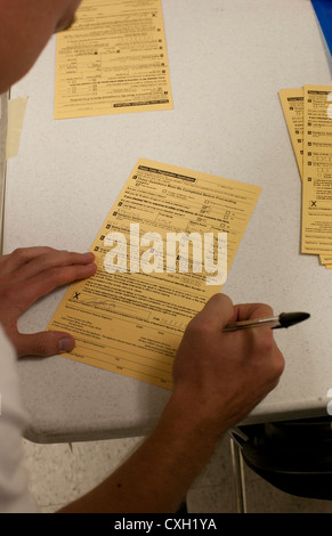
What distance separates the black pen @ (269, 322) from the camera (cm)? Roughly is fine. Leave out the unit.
64

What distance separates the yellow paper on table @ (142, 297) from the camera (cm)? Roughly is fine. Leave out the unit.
72

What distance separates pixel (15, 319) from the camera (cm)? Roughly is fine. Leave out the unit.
70

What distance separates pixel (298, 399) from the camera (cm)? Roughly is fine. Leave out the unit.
66

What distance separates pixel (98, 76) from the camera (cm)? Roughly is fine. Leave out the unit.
89

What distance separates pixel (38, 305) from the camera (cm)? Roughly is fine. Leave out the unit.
72

